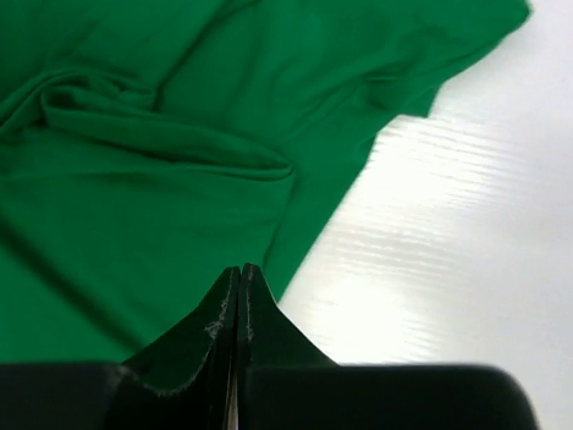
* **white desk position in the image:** column 502, row 221
